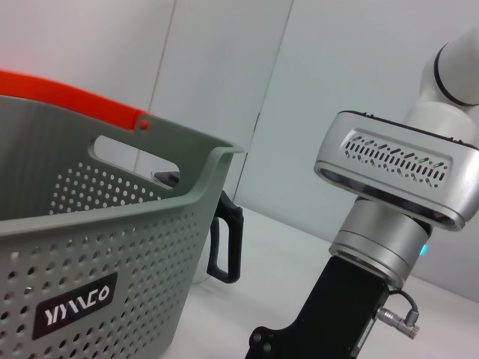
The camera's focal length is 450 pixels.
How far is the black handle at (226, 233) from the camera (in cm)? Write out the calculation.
Actual size ≈ 9.8 cm
Edges: (222, 281), (229, 199)
Size in the image = √((229 − 222)² + (281 − 199)²) = 82 px
Distance = focal length × actual size / size in the image = 450 × 9.8 / 82 = 53.8 cm
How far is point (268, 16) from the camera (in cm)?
87.8
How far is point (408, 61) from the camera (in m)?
0.84
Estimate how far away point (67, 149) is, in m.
0.47
